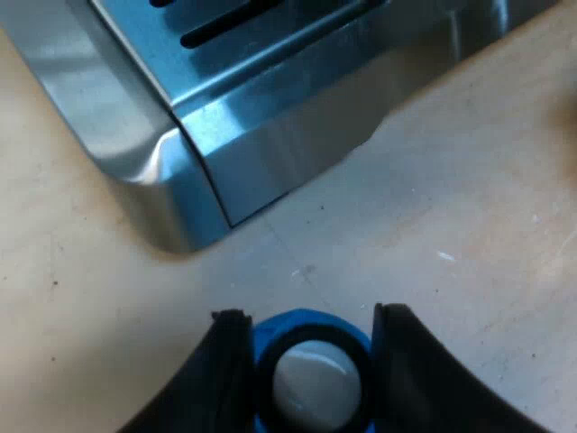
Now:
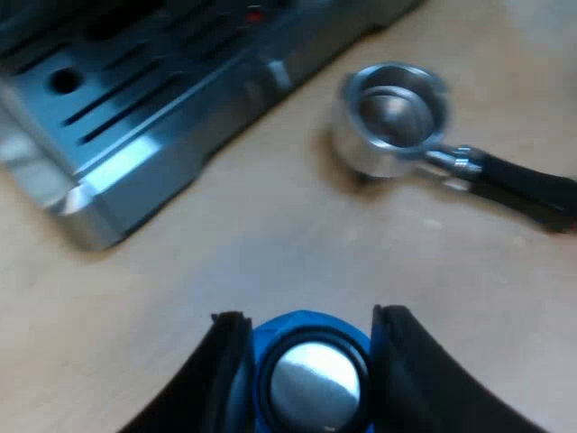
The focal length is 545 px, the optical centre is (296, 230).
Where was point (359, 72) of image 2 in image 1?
out of view
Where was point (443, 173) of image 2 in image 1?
out of view
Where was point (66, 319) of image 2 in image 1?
[107, 358]
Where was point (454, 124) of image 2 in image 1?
out of view
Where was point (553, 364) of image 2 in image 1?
out of view
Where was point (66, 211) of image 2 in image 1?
[144, 176]
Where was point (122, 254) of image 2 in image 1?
[215, 255]
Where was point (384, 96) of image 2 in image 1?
out of view
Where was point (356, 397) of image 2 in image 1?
moved
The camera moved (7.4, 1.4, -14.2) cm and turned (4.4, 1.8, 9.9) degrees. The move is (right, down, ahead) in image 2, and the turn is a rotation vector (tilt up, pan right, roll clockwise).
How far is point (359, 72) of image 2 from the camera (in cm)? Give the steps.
In image 1: out of view, so can't triangulate
Estimated depth ≈ 30.6 cm
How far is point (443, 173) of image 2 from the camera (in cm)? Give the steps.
In image 1: out of view, so can't triangulate
Estimated depth ≈ 33.1 cm
